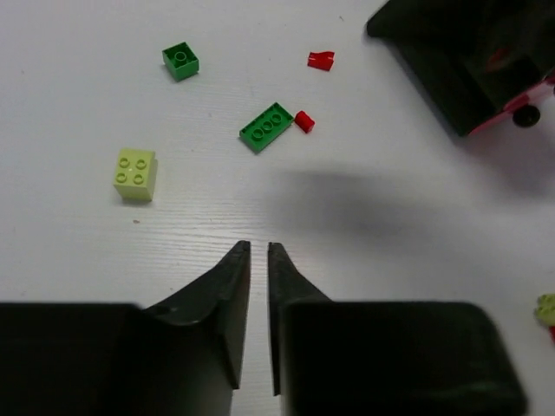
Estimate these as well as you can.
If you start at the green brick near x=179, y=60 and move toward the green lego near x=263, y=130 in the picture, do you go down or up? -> Down
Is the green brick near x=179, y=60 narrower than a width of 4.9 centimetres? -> Yes
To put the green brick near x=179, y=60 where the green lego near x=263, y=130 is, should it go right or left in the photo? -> Right
